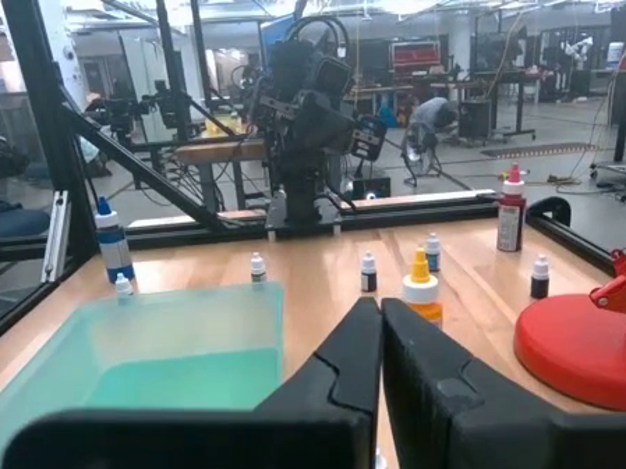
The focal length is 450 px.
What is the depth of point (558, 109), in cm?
475.5
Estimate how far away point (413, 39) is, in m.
4.47
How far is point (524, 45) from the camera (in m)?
4.55
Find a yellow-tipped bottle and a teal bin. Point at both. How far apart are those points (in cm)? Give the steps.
Yellow-tipped bottle: at (418, 283), depth ≈ 34.2 cm
Teal bin: at (170, 350), depth ≈ 44.3 cm
Difference across the image ≈ 23.6 cm
Depth difference = 44.3 - 34.2 = 10.1 cm
Straight-line distance = √(difference across the image² + depth difference²) = √(23.6² + 10.1²) = 25.7 cm
